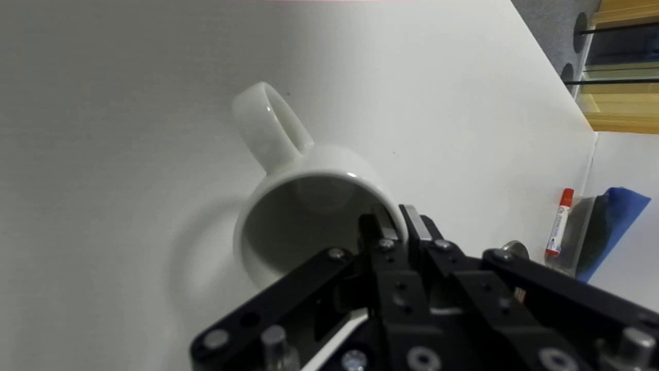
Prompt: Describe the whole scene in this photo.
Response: A white mug lies on its side on a white surface, with a black mechanical gripper reaching in from the bottom edge. To the right are a marker with a red cap and a blue item in what looks like a clear holder. Part of a grey floor and some light wood-coloured furniture show in the top right corner.

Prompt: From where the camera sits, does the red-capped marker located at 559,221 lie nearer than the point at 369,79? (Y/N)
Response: N.

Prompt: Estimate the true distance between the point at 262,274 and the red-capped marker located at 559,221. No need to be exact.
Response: ~71 centimetres.

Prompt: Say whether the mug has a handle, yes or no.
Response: Yes, it has a handle.

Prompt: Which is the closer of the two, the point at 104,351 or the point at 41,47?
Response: The point at 41,47.

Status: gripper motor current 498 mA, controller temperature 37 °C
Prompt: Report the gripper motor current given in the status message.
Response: 498 mA

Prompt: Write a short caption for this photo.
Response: Black gripper at a white mug

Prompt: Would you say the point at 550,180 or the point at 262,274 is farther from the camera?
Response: The point at 550,180.

